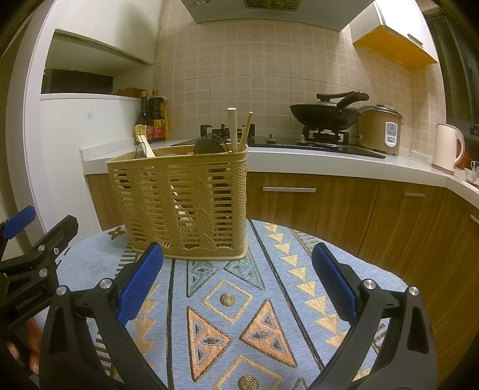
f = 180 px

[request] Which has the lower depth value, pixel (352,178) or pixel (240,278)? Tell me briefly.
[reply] Pixel (240,278) is in front.
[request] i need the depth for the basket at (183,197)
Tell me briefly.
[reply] The basket at (183,197) sits about 211 mm away.
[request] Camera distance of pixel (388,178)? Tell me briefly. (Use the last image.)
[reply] About 422 mm from the camera.
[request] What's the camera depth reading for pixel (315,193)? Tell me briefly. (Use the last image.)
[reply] Depth: 478 mm.
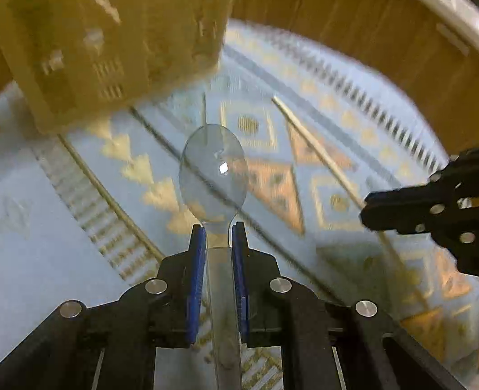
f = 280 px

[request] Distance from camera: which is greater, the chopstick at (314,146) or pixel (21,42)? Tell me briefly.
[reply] The chopstick at (314,146) is further.
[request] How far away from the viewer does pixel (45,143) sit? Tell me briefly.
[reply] Maybe 189 mm.
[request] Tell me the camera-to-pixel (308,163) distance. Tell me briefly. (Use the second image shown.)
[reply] About 236 mm.
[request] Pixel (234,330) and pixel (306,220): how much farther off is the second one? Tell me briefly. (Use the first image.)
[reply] That's about 367 mm.
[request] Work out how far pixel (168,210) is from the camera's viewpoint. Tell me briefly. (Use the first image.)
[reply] It's roughly 219 mm from the lens.
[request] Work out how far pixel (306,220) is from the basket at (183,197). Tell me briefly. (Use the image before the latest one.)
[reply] I'd say 411 mm.
